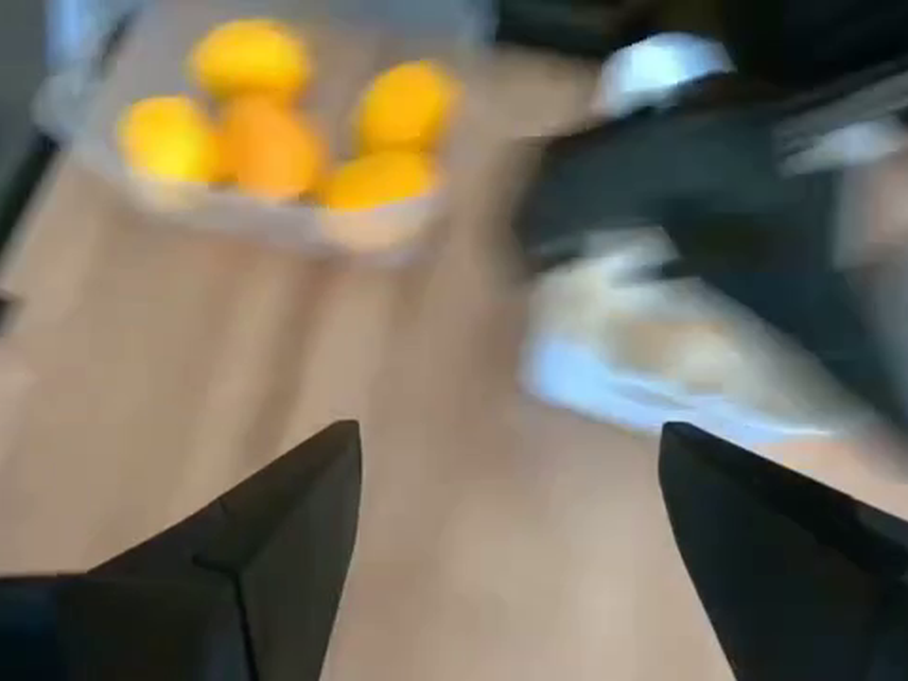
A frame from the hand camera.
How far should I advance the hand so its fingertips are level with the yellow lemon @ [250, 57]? Roughly 10.5 in ahead of the tips.
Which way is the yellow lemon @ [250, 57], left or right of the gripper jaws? The yellow lemon @ [250, 57]? left.
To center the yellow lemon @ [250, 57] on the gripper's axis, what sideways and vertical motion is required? It's 4.8 in left and 3.3 in up.
